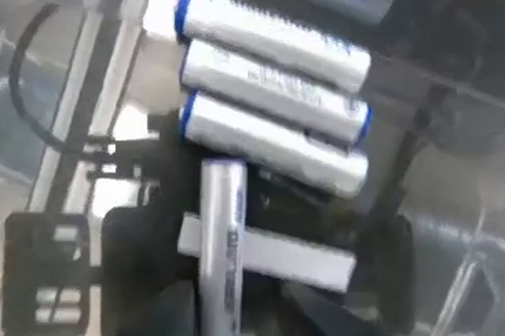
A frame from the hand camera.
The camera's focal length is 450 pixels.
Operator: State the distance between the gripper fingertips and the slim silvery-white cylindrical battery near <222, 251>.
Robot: 0.7 inches.
